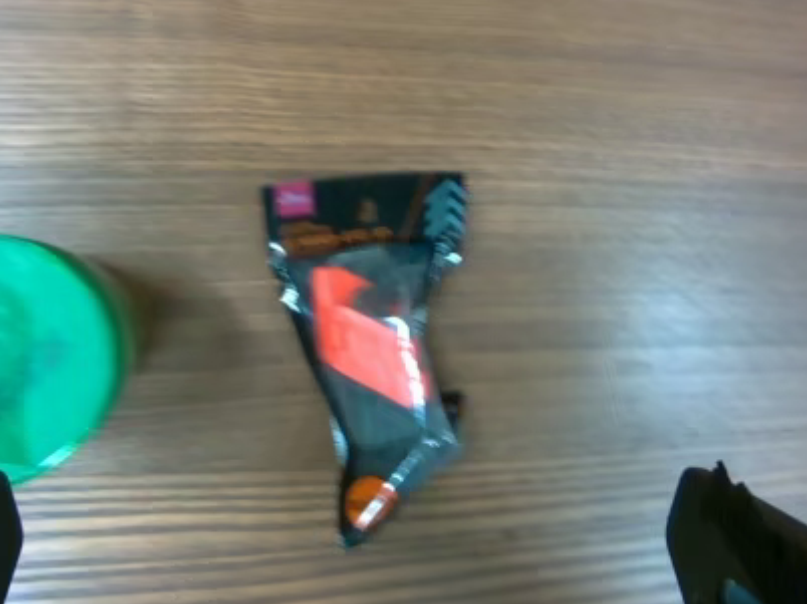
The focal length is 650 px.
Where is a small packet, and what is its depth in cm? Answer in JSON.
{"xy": [366, 233], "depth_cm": 25.9}
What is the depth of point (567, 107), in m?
0.29
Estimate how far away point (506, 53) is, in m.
0.29
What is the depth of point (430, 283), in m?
0.27
